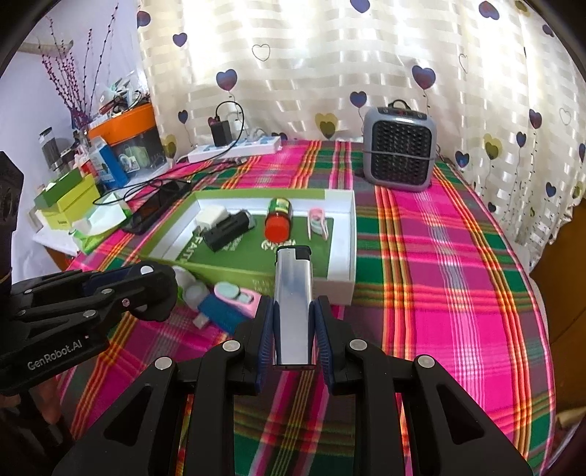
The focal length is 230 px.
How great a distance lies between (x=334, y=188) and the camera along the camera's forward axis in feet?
1.15

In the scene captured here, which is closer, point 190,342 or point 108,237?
point 190,342

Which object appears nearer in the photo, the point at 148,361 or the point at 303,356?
the point at 303,356

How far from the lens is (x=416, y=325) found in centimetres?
16.7

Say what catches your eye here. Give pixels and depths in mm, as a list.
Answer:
- plaid tablecloth (439,256): 220 mm
- heart-print curtain (329,55): 385 mm

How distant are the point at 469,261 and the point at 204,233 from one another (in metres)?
0.33

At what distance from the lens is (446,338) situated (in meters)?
0.15

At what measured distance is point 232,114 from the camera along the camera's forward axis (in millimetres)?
549

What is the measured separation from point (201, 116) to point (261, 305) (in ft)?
2.22

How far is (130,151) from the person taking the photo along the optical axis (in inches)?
19.62

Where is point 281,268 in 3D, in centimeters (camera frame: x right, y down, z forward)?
(-0.6, 1.4, 13.3)

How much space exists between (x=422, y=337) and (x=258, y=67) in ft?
2.05

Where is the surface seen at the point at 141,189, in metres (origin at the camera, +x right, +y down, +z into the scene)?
(-0.377, -0.140, 0.466)

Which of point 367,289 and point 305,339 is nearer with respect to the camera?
point 305,339

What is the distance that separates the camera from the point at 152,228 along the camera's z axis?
0.33m

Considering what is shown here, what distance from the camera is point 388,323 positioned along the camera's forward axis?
0.573 feet

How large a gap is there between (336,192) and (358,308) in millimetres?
151

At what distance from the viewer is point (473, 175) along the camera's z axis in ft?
1.56
